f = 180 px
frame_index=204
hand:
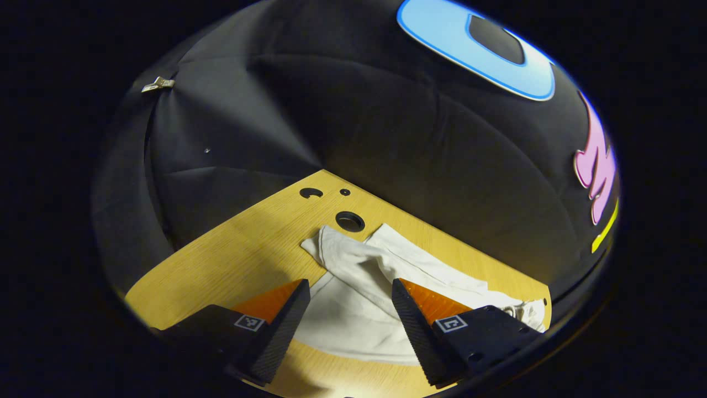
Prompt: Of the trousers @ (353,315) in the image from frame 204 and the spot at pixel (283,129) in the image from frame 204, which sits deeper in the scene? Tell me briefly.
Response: The spot at pixel (283,129) in the image from frame 204.

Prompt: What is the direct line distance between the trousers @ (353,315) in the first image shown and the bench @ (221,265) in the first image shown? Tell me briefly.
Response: Straight line: 16.4 cm.

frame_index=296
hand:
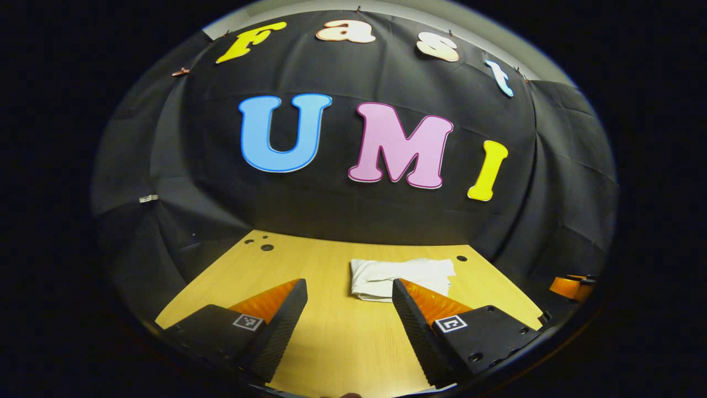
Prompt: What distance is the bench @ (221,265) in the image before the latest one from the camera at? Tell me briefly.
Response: Estimated at 15.0 cm.

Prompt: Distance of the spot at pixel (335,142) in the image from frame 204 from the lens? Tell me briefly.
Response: About 34.9 cm.

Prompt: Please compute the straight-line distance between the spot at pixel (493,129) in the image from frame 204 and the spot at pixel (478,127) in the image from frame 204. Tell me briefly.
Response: approx 2.8 cm

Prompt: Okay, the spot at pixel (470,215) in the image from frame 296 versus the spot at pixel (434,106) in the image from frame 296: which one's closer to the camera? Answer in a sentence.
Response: That's the spot at pixel (434,106) in the image from frame 296.

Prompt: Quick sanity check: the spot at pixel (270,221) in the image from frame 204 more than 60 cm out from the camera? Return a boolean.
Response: false

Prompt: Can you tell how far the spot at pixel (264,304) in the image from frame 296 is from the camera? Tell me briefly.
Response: About 9.1 cm from the camera.

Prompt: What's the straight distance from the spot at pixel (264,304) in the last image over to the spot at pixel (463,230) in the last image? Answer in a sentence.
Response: My estimate is 84.4 cm.

